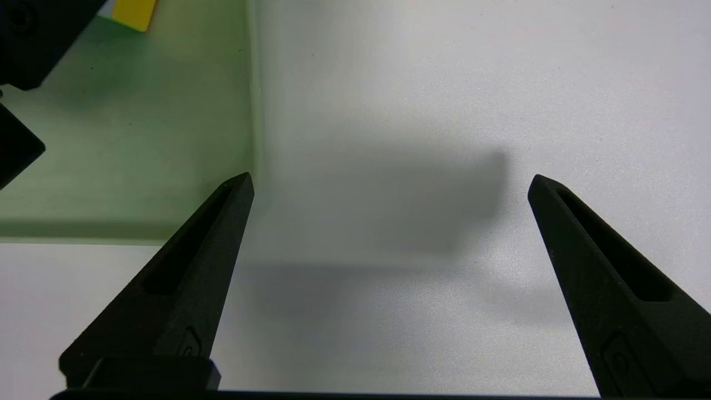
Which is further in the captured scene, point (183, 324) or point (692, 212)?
point (692, 212)

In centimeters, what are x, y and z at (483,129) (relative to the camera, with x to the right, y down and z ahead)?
(5.0, -2.9, 14.4)

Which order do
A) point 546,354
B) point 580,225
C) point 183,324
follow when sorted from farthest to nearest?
point 546,354
point 580,225
point 183,324

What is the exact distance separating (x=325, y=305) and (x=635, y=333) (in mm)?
118

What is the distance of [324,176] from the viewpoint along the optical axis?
15.2 centimetres

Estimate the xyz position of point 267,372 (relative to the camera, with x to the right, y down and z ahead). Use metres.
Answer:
(-0.043, 0.081, 0.170)

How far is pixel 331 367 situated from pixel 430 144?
0.110 m

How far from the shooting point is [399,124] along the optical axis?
0.146m

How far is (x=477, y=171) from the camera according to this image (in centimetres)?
14.7

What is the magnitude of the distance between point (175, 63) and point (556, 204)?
0.494 ft

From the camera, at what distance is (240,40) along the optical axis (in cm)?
14.4

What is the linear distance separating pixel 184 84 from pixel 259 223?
0.065 m

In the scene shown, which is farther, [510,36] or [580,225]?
[510,36]

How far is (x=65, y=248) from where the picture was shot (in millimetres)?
166

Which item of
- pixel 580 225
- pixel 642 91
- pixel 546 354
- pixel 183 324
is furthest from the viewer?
pixel 546 354

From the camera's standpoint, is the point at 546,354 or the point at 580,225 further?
the point at 546,354

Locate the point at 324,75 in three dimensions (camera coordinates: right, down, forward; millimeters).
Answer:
(-14, -51, 145)

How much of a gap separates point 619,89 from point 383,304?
0.128m

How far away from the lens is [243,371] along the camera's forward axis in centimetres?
17.1

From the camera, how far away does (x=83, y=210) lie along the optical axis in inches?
6.31

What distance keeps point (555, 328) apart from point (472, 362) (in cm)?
3.9

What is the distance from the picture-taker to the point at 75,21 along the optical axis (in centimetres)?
8.4

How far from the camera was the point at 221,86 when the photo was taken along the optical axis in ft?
0.483
